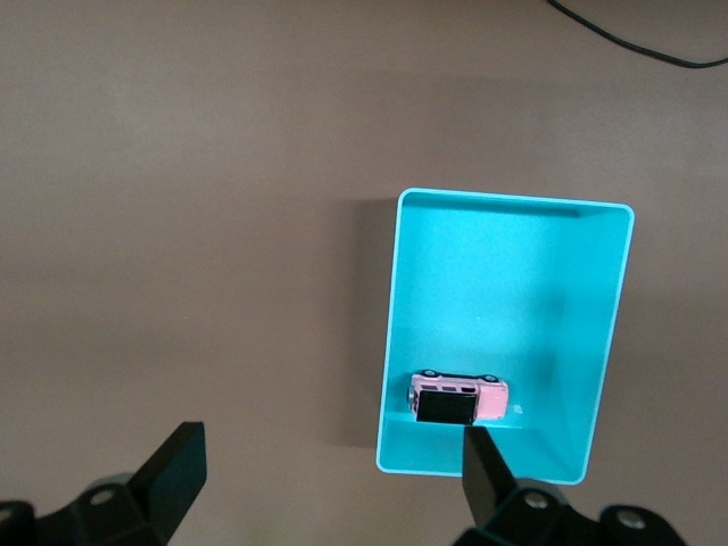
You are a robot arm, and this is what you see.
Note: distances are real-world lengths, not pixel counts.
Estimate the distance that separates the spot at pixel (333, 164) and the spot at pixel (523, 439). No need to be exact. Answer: approximately 0.43 m
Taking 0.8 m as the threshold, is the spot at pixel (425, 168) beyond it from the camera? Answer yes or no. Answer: no
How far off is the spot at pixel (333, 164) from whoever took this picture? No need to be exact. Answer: approximately 0.54 m
